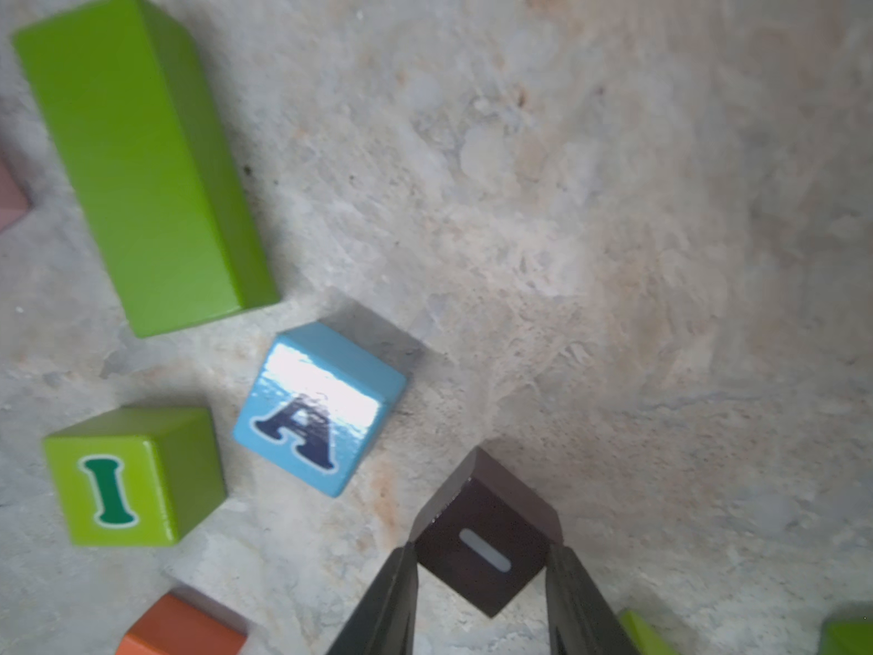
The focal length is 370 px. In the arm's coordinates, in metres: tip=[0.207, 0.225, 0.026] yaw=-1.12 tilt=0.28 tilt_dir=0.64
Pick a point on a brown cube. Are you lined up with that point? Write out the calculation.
Brown cube: pixel (487, 526)
Where the gripper would land: (484, 561)
Offset right in the image ≈ 0.001 m
Offset up in the image ≈ 0.011 m
Image right, in the arm's axes = (cos(yaw), sin(yaw)) = (cos(-1.12), sin(-1.12)) = (0.436, -0.900)
Image up, in the arm's axes = (-sin(yaw), cos(yaw)) = (0.900, 0.436)
Move = offset right × image right + offset up × image up = 0.001 × (0.436, -0.900) + 0.011 × (0.900, 0.436) = (0.010, 0.004) m
New position = tip + move = (0.207, 0.225) + (0.010, 0.004) = (0.217, 0.229) m
Distance to move = √(0.010² + 0.004²) = 0.011 m
Lined up (within 0.02 m)? 0.011 < 0.02, so yes
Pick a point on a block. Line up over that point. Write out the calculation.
Block: pixel (115, 74)
Where the gripper would land: (484, 561)
Offset right in the image ≈ -0.081 m
Offset up in the image ≈ 0.106 m
Image right, in the arm's axes = (cos(yaw), sin(yaw)) = (cos(-1.12), sin(-1.12)) = (0.436, -0.900)
Image up, in the arm's axes = (-sin(yaw), cos(yaw)) = (0.900, 0.436)
Move = offset right × image right + offset up × image up = -0.081 × (0.436, -0.900) + 0.106 × (0.900, 0.436) = (0.060, 0.119) m
New position = tip + move = (0.207, 0.225) + (0.060, 0.119) = (0.267, 0.344) m
Distance to move = √(0.060² + 0.119²) = 0.133 m
Lined up before the move (within 0.02 m)? 0.133 ≥ 0.02, so no
